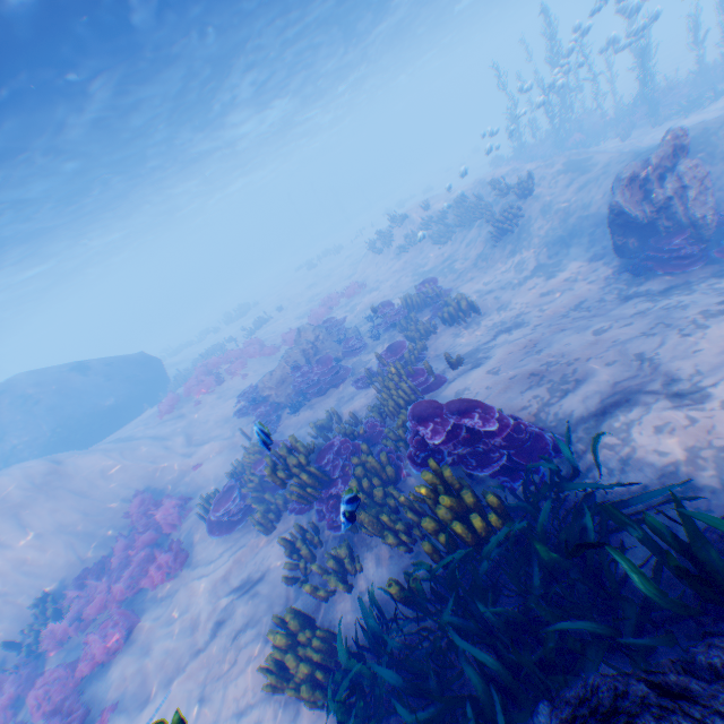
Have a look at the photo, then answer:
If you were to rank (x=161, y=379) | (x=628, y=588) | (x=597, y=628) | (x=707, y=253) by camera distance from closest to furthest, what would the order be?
1. (x=597, y=628)
2. (x=628, y=588)
3. (x=707, y=253)
4. (x=161, y=379)

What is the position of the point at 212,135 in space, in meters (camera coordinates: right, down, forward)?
(-10.39, -15.72, 25.09)

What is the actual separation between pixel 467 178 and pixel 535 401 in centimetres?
3567

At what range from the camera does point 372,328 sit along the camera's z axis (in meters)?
16.5

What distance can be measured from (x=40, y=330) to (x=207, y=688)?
9677cm

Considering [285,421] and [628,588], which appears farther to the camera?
[285,421]

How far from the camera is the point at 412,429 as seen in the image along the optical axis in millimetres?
6379

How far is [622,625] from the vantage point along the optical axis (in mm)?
3467

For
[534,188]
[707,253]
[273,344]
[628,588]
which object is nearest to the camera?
[628,588]

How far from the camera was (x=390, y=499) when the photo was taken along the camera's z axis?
645 cm

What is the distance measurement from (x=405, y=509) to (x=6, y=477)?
14265 millimetres

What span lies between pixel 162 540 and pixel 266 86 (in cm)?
2542

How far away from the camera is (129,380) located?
23031mm

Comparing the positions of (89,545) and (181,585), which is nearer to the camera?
(181,585)

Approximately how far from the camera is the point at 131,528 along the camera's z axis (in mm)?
12359

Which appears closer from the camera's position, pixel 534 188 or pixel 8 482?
pixel 8 482

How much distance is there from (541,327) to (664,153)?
4.93 metres

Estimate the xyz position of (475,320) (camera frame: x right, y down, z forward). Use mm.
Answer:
(3855, -1400, 12273)

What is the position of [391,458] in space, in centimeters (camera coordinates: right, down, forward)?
(64, 206, 770)

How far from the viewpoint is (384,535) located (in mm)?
5844

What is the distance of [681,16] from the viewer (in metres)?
53.8

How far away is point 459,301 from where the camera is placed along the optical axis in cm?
1242

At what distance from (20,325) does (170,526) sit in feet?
205
